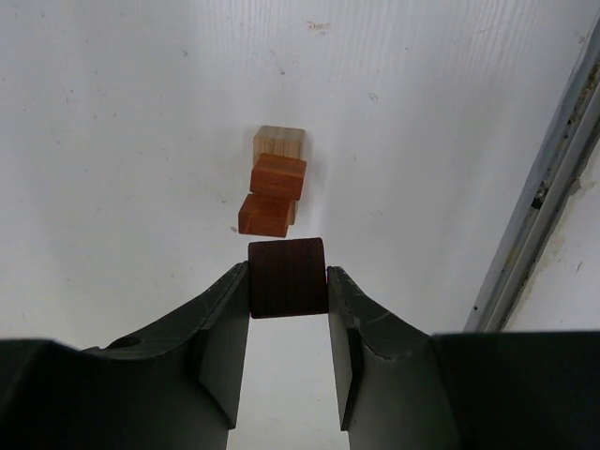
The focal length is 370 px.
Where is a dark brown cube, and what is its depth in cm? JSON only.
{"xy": [288, 283], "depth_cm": 14.8}
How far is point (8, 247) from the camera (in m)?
0.323
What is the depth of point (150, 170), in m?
0.274
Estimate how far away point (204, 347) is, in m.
0.080
